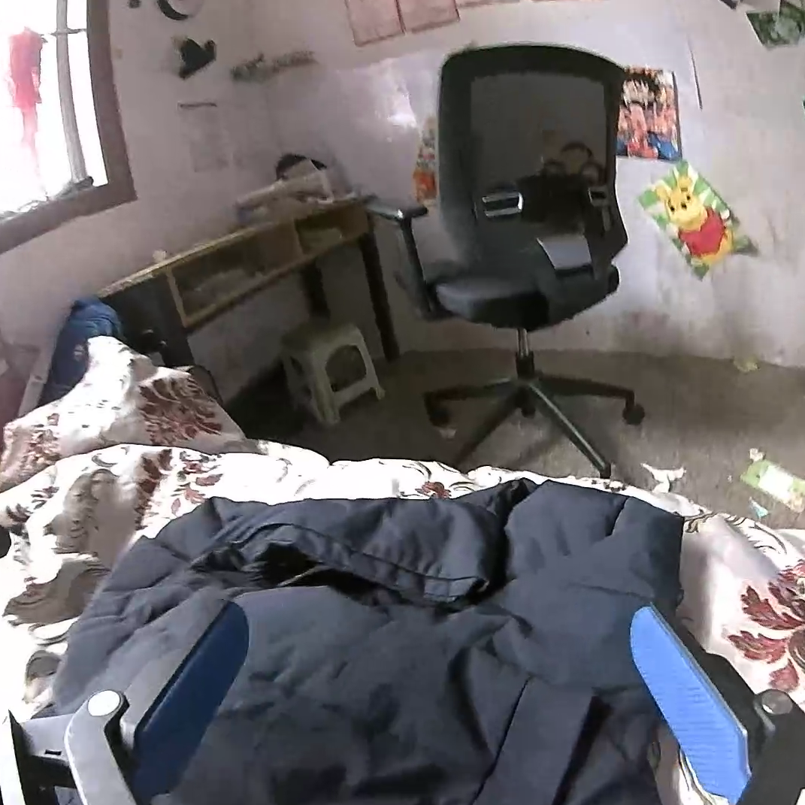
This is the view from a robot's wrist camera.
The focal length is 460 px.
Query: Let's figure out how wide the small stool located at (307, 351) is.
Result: 30.9 centimetres.
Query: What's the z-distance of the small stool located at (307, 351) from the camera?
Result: 144.5 centimetres.
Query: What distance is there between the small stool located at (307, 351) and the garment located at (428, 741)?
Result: 141.1 centimetres.
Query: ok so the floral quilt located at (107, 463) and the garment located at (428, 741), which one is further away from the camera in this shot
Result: The floral quilt.
